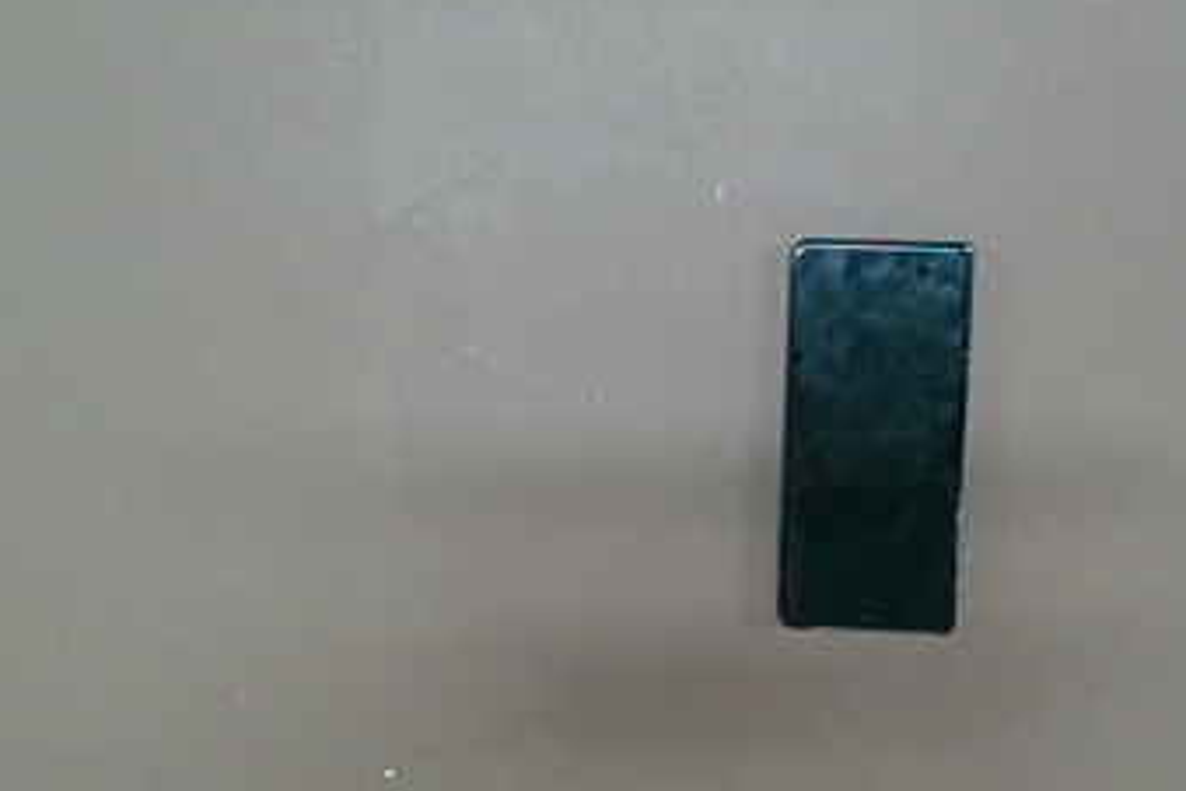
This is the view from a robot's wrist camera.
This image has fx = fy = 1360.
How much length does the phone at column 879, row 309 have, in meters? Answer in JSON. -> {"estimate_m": 0.155}
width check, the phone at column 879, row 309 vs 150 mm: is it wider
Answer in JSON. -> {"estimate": false}
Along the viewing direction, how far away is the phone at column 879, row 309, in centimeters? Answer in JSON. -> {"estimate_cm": 53.5}
